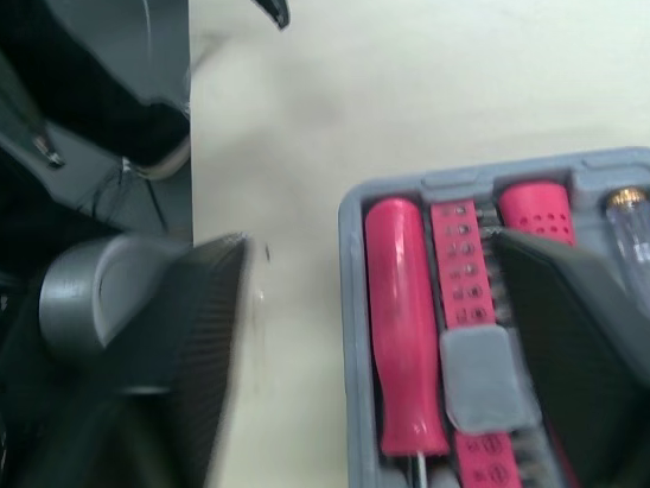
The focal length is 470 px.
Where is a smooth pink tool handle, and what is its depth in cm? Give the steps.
Position in the image: (405, 333)
Endpoints: (394, 198), (415, 453)
Size in the image = sqrt((415 - 394)**2 + (453 - 198)**2) = 256 px
True size ~ 8.5 cm
Distance = focal length * true size / size in the image = 470 * 8.5 / 256 = 15.6 cm
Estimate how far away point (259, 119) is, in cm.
23.0
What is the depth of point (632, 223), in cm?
15.9
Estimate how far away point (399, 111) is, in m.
0.213
